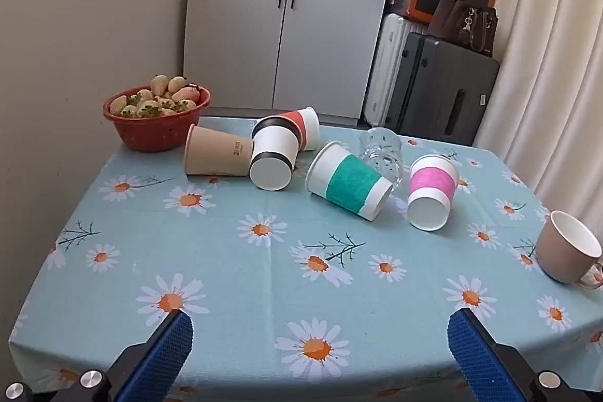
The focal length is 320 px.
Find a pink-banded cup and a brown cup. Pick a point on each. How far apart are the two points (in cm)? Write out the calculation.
Pink-banded cup: pixel (431, 195), depth ≈ 37.7 cm
Brown cup: pixel (213, 151), depth ≈ 38.8 cm
Difference in the image plane ≈ 27.9 cm
Depth difference = 38.8 - 37.7 = 1.1 cm
Straight-line distance = √(difference in the image plane² + depth difference²) = √(27.9² + 1.1²) = 27.9 cm
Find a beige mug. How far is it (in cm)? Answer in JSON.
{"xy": [570, 246], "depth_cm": 32.5}
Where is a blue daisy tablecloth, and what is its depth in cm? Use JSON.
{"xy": [269, 282], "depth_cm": 30.1}
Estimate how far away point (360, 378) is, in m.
0.24
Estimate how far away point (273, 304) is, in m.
0.28
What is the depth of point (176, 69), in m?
1.42
